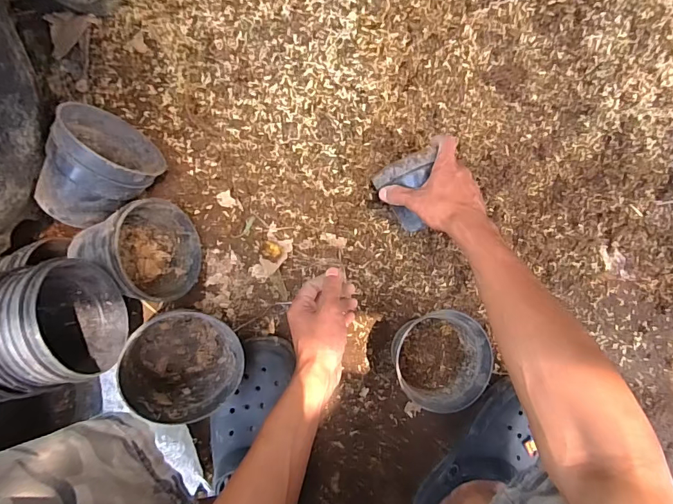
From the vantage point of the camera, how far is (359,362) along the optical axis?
2.033ft

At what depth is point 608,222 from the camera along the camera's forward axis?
624 mm

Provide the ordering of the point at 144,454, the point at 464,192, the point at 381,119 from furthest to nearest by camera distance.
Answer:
the point at 381,119, the point at 464,192, the point at 144,454

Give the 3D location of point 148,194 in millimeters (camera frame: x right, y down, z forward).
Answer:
(-257, -79, 616)

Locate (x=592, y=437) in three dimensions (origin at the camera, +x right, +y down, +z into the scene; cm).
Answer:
(18.1, 13.1, 27.5)

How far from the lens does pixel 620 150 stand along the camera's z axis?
23.67 inches

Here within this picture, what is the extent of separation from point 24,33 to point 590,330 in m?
0.97

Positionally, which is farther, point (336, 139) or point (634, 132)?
point (634, 132)

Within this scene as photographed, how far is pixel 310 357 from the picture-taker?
1.421 ft

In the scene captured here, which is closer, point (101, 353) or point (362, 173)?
point (101, 353)

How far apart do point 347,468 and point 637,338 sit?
0.51m

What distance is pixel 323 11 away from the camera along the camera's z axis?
468 millimetres

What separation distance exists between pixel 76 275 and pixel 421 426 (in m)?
0.49

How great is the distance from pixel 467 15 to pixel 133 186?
17.72 inches

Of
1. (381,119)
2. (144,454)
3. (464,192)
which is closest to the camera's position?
(144,454)

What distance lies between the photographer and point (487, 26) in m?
0.49

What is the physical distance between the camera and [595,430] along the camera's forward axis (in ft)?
0.90

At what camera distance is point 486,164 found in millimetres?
626

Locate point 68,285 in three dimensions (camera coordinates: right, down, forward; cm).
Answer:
(-29.3, 3.8, 49.5)

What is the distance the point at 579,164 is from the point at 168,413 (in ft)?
2.20

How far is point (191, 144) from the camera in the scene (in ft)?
2.00

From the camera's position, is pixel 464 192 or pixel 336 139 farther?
pixel 336 139

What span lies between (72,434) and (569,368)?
1.330 feet
